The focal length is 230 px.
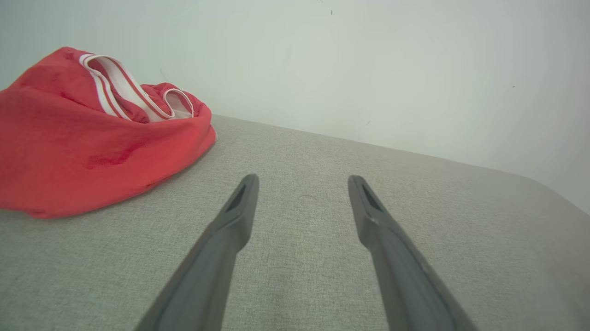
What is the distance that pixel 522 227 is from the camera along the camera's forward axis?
12.79 inches

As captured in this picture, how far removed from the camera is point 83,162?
0.756 feet

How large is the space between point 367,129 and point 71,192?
2.179ft

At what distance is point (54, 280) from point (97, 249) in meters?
0.034

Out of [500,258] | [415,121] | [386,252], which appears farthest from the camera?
[415,121]

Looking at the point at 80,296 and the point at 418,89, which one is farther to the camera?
the point at 418,89

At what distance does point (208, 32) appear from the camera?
1.790 feet

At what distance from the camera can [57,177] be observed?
0.706 feet

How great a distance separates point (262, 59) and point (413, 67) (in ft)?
1.329

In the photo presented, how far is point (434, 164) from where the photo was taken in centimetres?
46.9

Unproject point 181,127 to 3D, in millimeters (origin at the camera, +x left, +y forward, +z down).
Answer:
(143, 279, -60)

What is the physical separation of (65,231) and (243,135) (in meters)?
0.268

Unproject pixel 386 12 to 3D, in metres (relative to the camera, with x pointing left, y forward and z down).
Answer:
(-0.220, 0.527, -0.395)

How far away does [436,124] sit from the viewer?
0.674 meters

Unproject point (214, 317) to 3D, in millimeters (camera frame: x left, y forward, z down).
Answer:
(23, 63, 42)

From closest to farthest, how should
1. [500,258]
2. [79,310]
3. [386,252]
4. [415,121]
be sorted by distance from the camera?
[386,252], [79,310], [500,258], [415,121]

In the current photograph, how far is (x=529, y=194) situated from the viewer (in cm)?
44.2

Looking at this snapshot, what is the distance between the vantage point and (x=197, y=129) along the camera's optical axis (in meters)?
0.293

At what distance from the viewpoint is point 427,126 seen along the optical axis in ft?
2.219

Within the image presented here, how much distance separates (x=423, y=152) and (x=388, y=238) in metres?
0.762

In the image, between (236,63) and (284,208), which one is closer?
(284,208)

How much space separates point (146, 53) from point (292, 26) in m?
0.382

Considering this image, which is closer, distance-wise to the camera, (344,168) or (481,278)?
(481,278)
